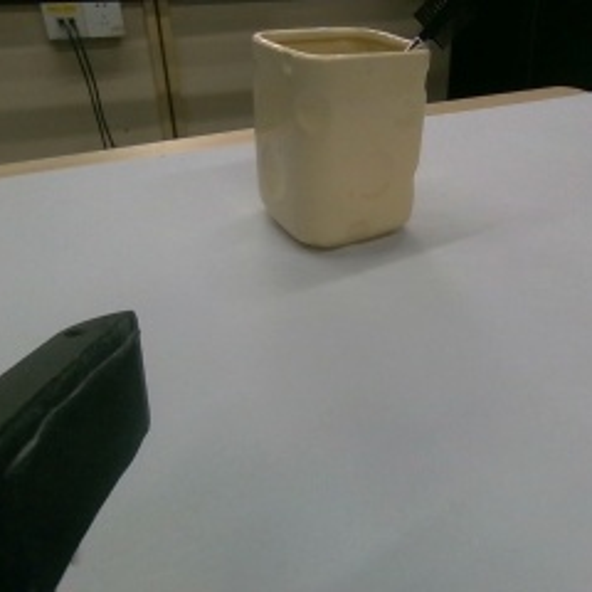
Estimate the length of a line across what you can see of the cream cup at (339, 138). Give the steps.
Physical size ≈ 9.6 cm
Edge pixels: (255, 138), (420, 138)
Size in the image = 420 − 255 = 165 px
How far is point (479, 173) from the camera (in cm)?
43.1
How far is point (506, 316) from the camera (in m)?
0.273
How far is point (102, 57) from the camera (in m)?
1.309
